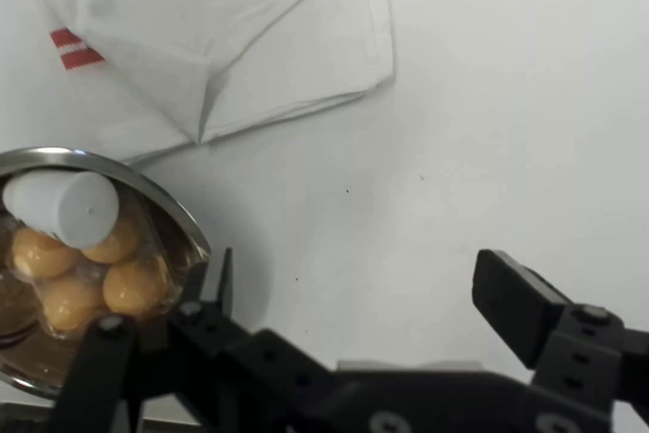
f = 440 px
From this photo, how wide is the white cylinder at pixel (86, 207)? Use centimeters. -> Looks like 4.0 centimeters.
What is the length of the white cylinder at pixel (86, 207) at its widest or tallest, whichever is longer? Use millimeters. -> I'd say 64 millimeters.
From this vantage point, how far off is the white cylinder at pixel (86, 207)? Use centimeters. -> Depth: 26.1 centimeters.
